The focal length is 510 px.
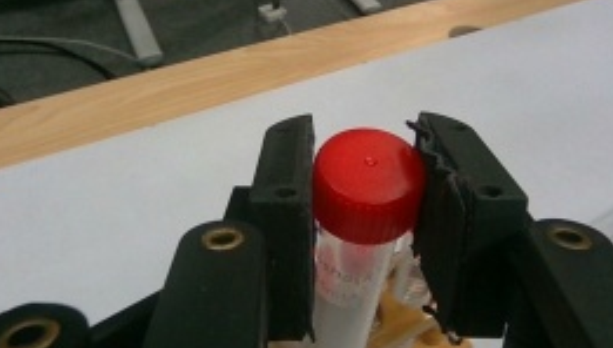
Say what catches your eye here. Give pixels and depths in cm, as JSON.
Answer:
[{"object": "red-capped tube", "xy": [360, 248], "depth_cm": 9.0}]

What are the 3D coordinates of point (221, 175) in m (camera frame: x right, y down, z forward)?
(-0.062, 0.000, 0.376)

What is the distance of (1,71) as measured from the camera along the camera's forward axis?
1429mm

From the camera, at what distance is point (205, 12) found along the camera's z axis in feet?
5.419

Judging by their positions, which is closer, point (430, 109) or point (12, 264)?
point (12, 264)

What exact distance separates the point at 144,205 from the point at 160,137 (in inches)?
2.64

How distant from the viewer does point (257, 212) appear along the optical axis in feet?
0.241

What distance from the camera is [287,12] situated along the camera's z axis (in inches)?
65.73

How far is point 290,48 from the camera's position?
520 mm

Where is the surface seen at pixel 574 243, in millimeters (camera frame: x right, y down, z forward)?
(36, 9, 69)

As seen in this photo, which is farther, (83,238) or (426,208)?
(83,238)

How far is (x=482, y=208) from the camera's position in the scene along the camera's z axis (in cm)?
7.1

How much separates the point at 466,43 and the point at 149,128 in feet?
1.039

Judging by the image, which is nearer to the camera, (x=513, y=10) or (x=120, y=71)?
(x=513, y=10)

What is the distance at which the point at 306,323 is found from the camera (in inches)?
3.10

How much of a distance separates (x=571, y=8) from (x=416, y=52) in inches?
8.59

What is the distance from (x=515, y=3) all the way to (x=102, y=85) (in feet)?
1.578

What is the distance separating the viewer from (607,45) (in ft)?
1.679
